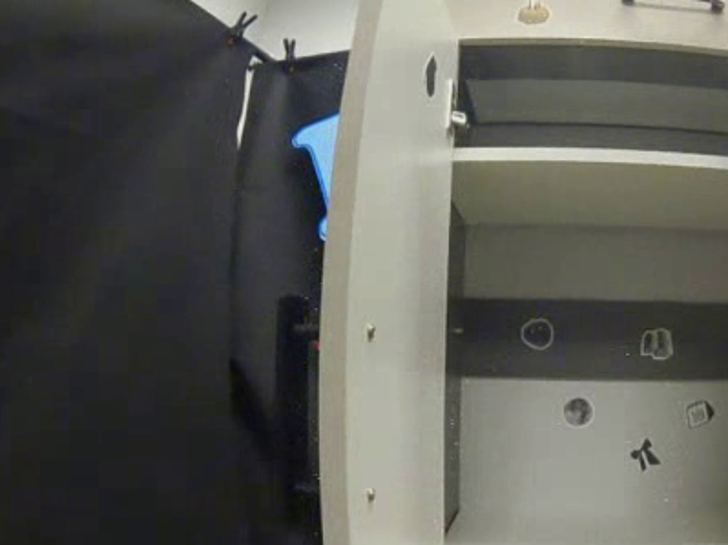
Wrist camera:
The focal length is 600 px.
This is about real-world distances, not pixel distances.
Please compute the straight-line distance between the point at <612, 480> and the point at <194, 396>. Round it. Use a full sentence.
The vector from the point at <612, 480> to the point at <194, 396> has a length of 74 cm.
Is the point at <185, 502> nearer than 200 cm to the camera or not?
Yes
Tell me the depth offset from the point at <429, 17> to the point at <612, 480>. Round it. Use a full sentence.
Seen from the camera, the point at <612, 480> lies further off than the point at <429, 17> by about 25 cm.
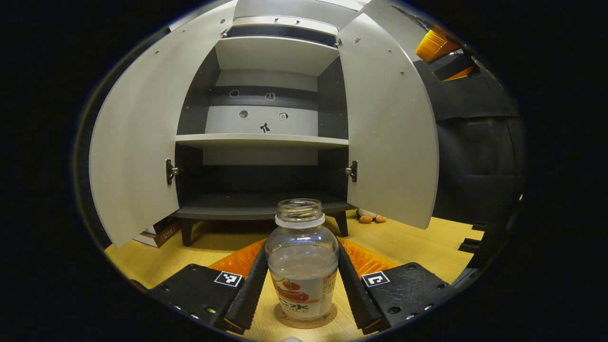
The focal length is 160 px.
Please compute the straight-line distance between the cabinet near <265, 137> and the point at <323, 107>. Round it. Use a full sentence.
The vector from the cabinet near <265, 137> to the point at <323, 107> has a length of 37 cm.
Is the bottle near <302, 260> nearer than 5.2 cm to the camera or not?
No
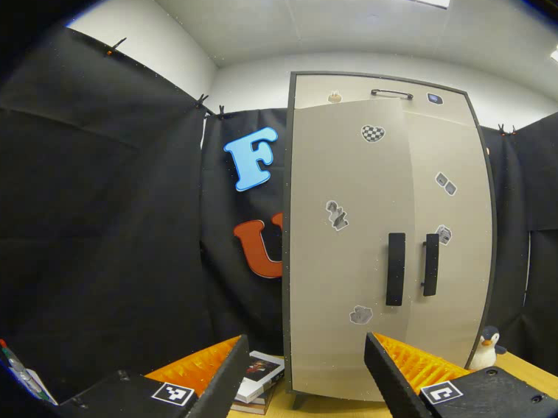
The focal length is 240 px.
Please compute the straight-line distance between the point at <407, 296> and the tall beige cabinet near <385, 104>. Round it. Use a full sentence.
The vector from the point at <407, 296> to the tall beige cabinet near <385, 104> has a length of 39 cm.
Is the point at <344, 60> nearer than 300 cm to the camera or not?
Yes
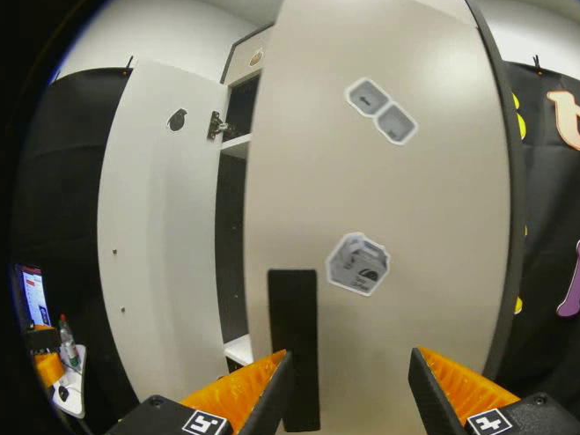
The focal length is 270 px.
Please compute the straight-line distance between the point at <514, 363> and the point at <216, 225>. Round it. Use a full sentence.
The vector from the point at <514, 363> to the point at <216, 225> has a length of 96 cm.
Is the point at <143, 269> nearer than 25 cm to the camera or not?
No
